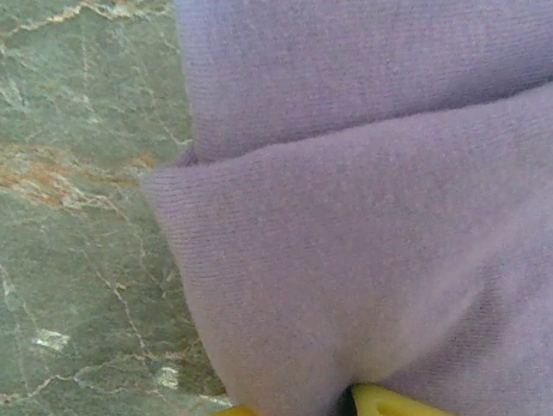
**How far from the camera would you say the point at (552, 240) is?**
0.089 m

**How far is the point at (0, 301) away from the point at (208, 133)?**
0.053 m

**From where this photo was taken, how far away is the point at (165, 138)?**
0.085 m

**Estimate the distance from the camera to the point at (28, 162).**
0.086 m

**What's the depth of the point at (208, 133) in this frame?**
0.084 m

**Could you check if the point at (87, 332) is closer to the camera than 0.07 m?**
no

